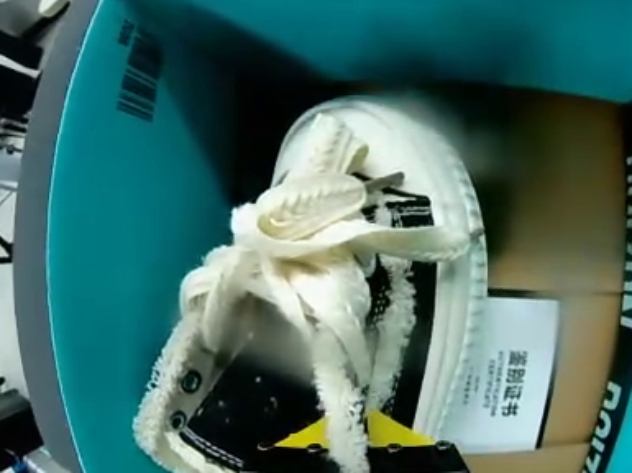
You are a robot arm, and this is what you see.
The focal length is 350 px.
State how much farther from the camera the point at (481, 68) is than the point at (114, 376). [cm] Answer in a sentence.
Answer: That's about 6.9 cm.
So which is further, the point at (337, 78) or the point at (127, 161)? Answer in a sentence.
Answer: The farther one is the point at (337, 78).
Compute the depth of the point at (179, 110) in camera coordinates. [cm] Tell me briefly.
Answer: Estimated at 15.1 cm.
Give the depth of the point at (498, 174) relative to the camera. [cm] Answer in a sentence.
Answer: Its depth is about 19.5 cm.
